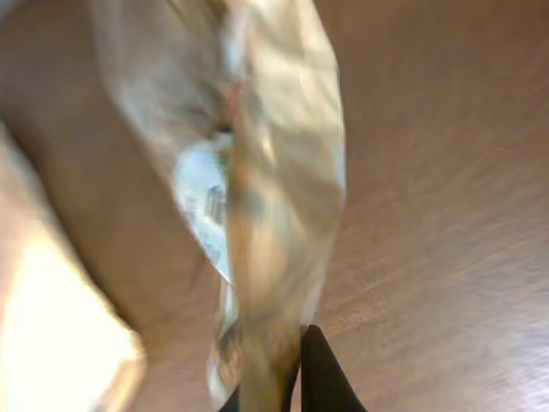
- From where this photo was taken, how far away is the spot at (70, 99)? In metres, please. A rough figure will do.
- 0.24 metres
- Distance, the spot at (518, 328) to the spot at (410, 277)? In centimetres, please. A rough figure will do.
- 6 centimetres
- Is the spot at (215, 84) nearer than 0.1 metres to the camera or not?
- no
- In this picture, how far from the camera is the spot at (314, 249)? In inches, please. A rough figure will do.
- 8 inches
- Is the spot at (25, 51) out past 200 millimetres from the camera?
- yes
